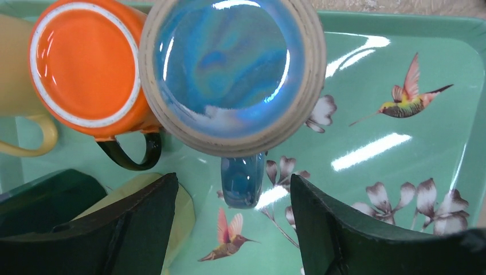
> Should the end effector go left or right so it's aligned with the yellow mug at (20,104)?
Left
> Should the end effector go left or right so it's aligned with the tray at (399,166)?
Right
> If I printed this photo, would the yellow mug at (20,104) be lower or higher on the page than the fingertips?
Higher
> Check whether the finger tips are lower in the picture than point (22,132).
Yes
